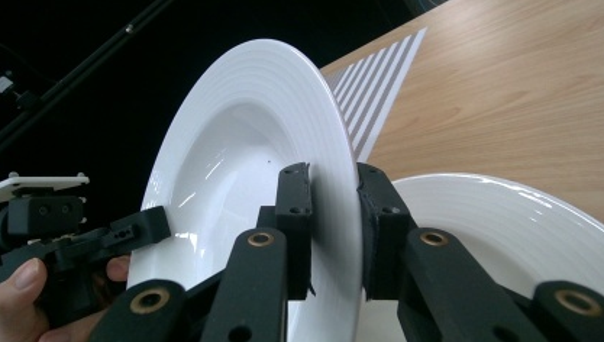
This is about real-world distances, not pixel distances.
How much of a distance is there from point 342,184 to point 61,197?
27.0 cm

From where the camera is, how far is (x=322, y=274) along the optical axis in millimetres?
89

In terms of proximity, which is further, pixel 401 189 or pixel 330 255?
pixel 401 189

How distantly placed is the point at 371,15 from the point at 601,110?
1322 mm

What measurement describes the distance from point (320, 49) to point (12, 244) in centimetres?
133.3

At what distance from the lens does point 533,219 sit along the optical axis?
12.1 centimetres

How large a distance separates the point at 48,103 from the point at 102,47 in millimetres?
231

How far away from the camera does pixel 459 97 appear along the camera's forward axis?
283mm

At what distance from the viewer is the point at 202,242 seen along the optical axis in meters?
0.216

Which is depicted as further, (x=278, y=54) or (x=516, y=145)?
(x=516, y=145)

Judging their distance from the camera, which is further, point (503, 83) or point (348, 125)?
point (348, 125)

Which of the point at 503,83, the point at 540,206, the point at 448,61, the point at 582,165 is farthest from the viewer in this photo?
the point at 448,61

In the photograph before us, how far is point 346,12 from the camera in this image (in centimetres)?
133.2

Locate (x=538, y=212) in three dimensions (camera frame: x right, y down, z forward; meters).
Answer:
(0.092, 0.016, 0.121)

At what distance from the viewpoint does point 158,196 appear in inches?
9.10

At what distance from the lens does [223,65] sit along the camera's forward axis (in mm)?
180

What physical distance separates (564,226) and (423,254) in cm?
8.5

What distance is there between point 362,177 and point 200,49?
1218 millimetres

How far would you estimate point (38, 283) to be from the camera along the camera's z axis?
0.617 ft

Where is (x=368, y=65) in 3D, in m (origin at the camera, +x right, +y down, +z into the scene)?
(0.103, -0.162, 0.484)

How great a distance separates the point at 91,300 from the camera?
0.212m

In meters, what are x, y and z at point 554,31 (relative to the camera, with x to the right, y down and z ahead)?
(0.206, -0.115, 0.255)

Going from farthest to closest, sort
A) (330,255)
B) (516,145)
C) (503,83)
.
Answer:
1. (503,83)
2. (516,145)
3. (330,255)
